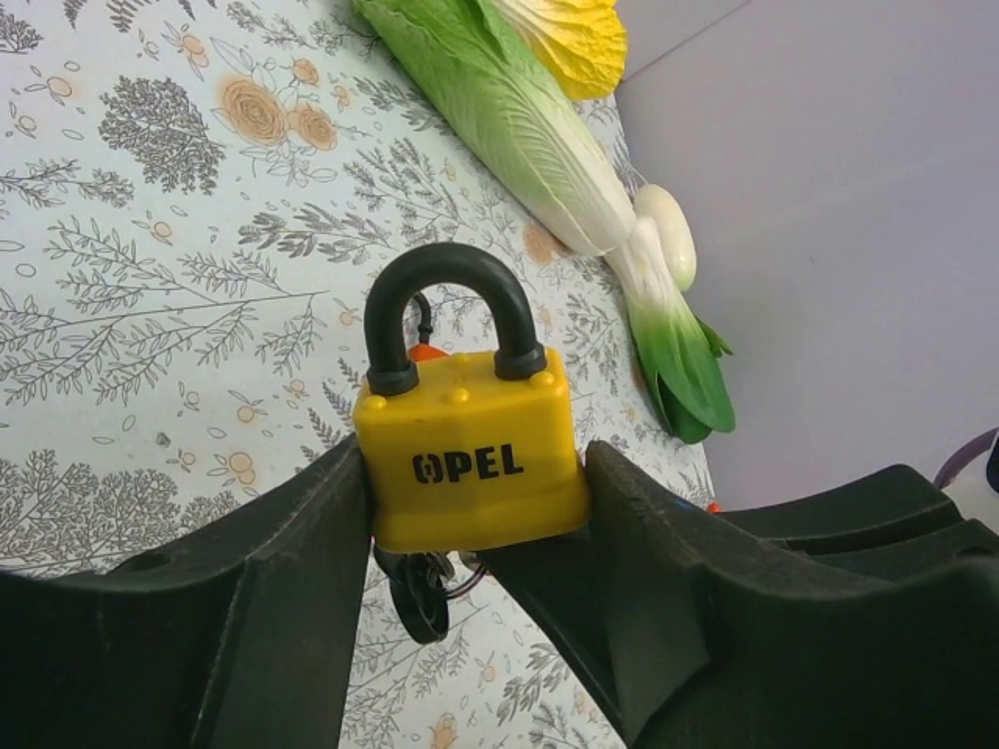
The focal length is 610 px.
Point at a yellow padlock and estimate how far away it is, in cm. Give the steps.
Location: (465, 440)
Edge pixels: (434, 246), (486, 547)
Size in the image = √((486 - 434)² + (547 - 246)²) = 305 px
True size ≈ 6.2 cm
Depth = focal length · true size / size in the image = 610 · 6.2 / 305 = 12.4 cm
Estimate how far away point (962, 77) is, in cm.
56.3
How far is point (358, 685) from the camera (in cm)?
31.2
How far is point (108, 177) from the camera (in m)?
0.278
